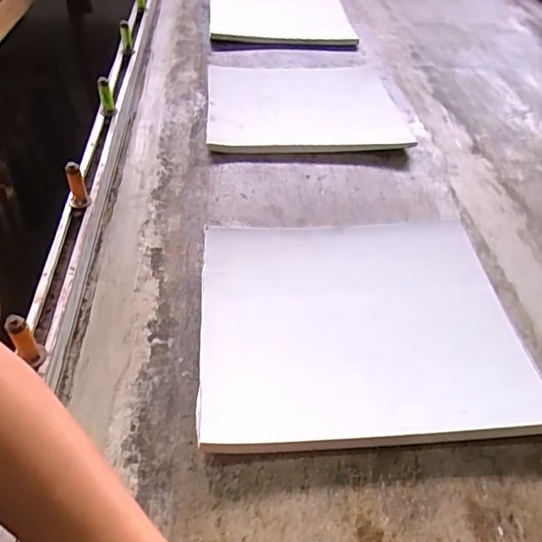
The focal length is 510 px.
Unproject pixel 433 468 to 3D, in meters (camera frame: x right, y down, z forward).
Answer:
(0.117, 0.142, 0.367)

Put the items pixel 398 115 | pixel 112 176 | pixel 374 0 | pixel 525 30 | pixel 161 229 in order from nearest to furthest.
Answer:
1. pixel 161 229
2. pixel 112 176
3. pixel 398 115
4. pixel 525 30
5. pixel 374 0

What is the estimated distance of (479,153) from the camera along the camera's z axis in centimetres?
69.0

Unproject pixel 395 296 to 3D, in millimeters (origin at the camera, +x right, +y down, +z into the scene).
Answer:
(110, 22, 454)

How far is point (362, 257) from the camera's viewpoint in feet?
1.599

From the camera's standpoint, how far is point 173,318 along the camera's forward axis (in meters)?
0.457

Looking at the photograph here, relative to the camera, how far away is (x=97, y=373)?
0.413m

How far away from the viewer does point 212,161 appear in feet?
2.107

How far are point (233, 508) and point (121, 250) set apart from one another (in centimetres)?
28.4

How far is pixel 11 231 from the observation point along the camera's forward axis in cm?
113.6

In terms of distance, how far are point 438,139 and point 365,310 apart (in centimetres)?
36.2

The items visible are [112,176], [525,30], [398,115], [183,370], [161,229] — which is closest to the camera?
[183,370]

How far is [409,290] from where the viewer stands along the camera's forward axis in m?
0.457

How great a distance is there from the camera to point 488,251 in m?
0.541

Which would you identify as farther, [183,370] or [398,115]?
[398,115]

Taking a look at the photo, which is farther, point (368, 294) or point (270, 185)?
point (270, 185)

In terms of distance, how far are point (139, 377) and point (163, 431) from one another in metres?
0.052

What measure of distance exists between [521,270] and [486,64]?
55.9cm

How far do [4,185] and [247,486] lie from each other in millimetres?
1166

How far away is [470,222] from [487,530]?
1.122 feet

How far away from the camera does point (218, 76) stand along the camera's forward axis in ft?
2.570

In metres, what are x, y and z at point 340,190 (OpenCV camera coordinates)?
(0.082, -0.095, 0.602)

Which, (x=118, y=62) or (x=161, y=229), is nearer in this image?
(x=161, y=229)
